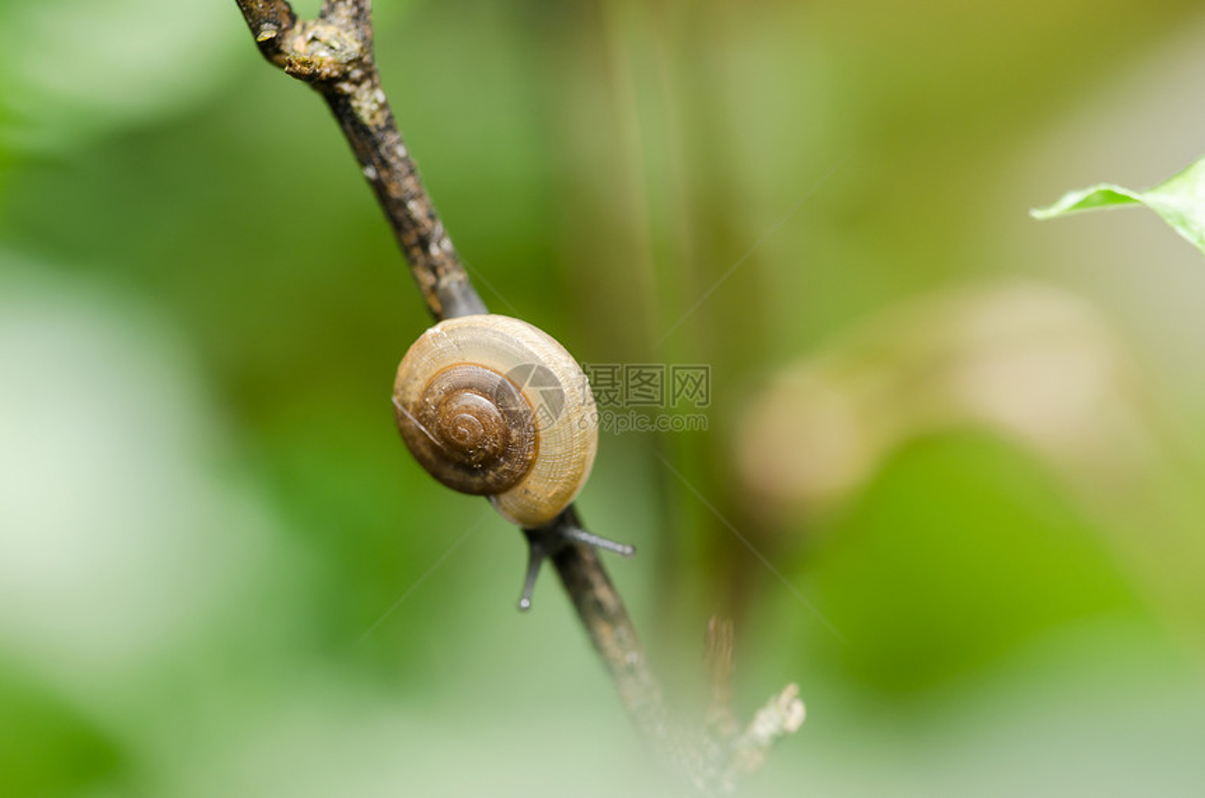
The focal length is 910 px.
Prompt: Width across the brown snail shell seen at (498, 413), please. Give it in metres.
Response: 0.015

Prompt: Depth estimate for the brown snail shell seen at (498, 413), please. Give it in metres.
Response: 0.061

